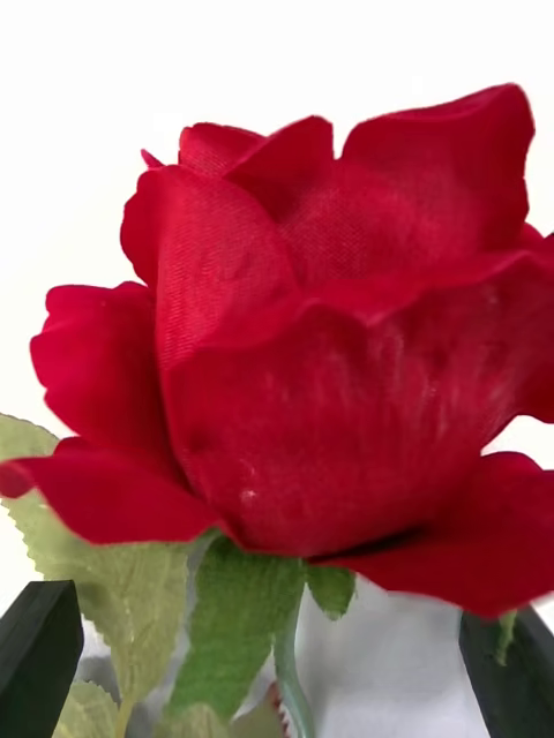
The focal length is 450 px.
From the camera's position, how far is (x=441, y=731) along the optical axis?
0.105 metres

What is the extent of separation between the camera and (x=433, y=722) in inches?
4.14

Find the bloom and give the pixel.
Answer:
(313,347)
